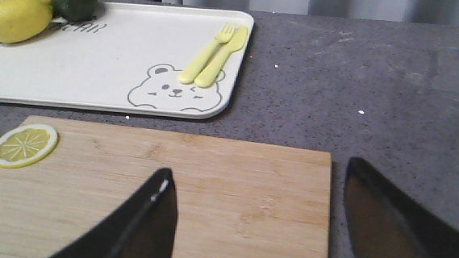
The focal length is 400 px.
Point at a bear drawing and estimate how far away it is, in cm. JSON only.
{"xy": [162, 93], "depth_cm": 49.0}
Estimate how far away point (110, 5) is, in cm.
67.1
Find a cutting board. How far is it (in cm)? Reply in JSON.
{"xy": [253, 200], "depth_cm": 34.5}
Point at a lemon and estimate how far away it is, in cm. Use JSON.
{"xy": [26, 16], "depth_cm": 56.1}
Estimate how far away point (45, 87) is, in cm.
49.5
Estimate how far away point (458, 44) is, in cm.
59.0
